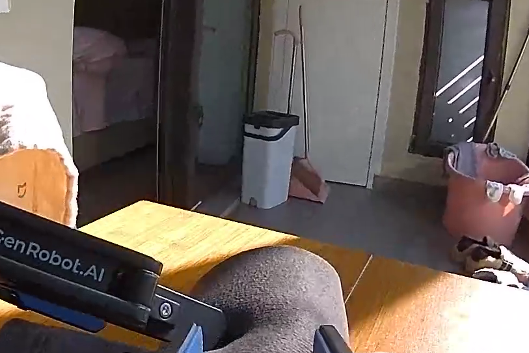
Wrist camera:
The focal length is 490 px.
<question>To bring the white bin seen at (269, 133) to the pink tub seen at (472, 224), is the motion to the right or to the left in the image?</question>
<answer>right</answer>
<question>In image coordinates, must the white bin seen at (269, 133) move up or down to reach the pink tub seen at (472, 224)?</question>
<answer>down</answer>
